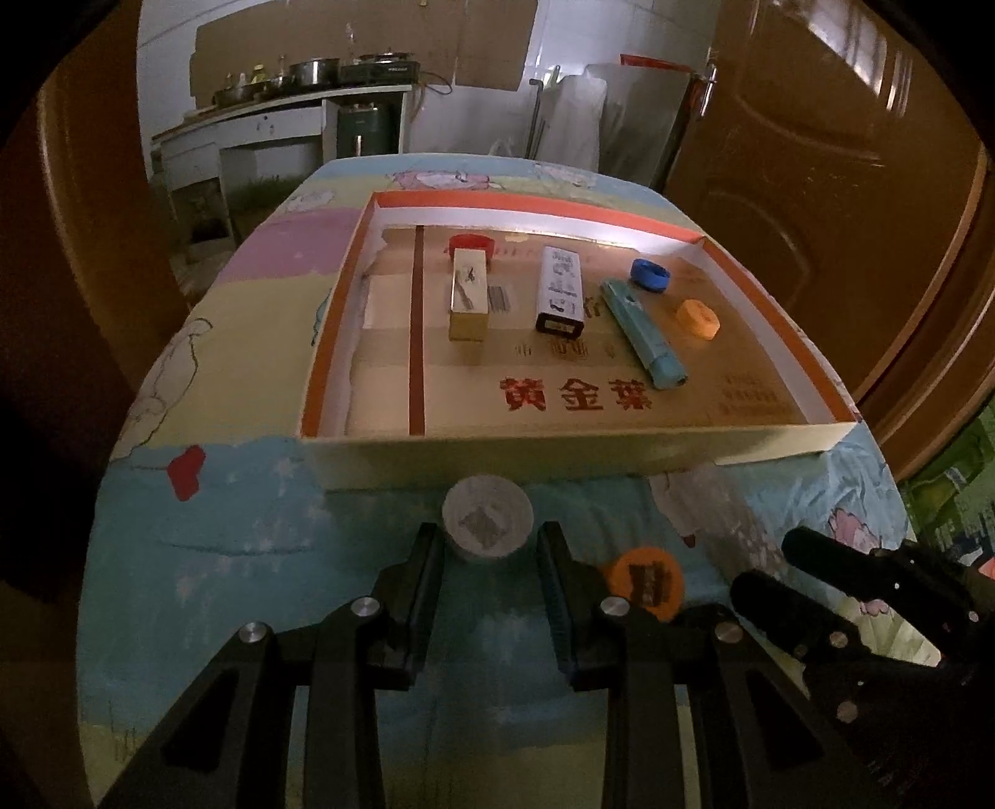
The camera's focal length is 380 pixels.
Prompt: For an observer way out past the teal tube and the white cap at (489, 520), facing the camera, which would be the foreground object, the teal tube or the white cap at (489, 520)?
Response: the teal tube

Prompt: A tray lid slides in from the camera's right side. Which is hidden first: the white cap at (489, 520) or the teal tube?
Response: the teal tube

Prompt: Which direction should the teal tube be nudged, right or left, to bring it sideways toward the white cap at (489, 520) in the picture?
Response: left

Prompt: Switching sharp focus from the white cap at (489, 520) to the teal tube, should the focus distance move nearer or farther?
Response: farther

